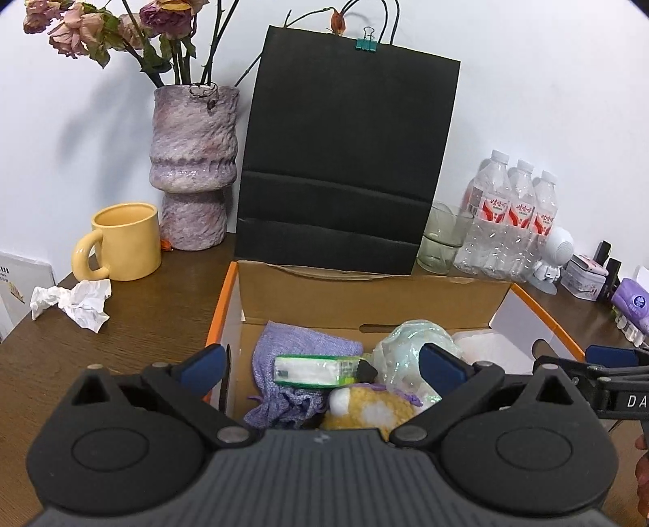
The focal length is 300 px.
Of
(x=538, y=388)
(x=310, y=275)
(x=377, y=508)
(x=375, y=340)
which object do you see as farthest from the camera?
(x=375, y=340)

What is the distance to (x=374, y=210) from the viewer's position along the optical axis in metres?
0.390

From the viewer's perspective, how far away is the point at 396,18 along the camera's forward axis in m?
0.340

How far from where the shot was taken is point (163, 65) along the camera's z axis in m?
0.287

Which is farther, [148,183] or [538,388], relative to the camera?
[148,183]

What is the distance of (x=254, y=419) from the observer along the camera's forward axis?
0.188 metres

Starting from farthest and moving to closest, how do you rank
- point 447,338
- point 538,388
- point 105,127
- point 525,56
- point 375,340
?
point 105,127, point 525,56, point 375,340, point 447,338, point 538,388

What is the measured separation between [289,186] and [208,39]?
311mm

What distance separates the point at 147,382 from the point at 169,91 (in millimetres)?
373

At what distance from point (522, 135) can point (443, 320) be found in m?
0.397

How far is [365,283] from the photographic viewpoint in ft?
0.971

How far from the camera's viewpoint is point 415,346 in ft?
0.613

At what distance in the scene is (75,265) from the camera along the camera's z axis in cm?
25.9

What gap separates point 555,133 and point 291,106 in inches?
20.01

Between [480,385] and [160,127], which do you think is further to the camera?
[160,127]

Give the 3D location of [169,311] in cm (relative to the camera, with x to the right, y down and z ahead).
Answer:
(-16.7, 4.4, 29.9)

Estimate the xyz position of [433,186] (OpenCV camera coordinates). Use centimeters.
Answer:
(14.4, -11.2, 36.9)

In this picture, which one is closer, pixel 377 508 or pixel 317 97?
pixel 377 508

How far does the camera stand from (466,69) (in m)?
0.384

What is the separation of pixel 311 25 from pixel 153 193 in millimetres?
399

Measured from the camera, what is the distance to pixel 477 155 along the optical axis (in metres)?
0.458

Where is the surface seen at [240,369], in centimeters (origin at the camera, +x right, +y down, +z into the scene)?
(-7.1, 8.5, 24.6)

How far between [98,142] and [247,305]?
488 millimetres
